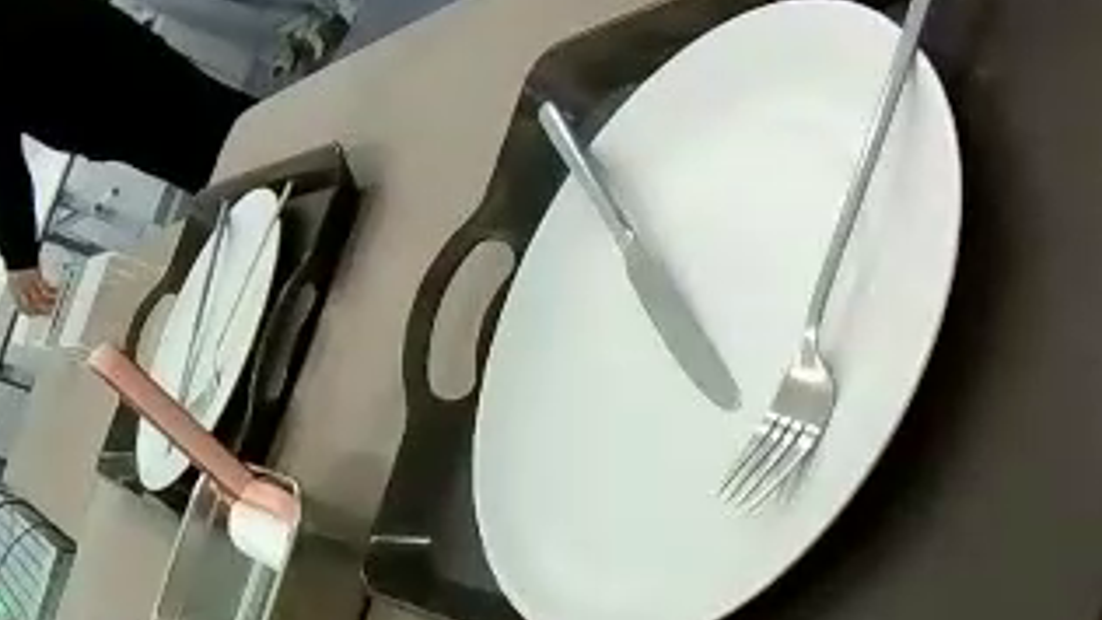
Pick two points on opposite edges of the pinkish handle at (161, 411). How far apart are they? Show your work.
Physical size: about 11.2 cm
Edges: (95, 349), (249, 492)
Size in the image = sqrt((249 - 95)^2 + (492 - 349)^2) = 210 px
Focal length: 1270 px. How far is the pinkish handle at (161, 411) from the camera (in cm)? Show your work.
Depth = focal length * physical size / size in the image = 1270 * 11.2 / 210 = 67.7 cm
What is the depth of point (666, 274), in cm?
50.6
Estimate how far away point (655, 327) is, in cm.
48.6
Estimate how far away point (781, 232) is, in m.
0.451
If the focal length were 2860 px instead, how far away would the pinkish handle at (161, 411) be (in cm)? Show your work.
Depth = focal length * physical size / size in the image = 2860 * 11.2 / 210 = 152.5 cm
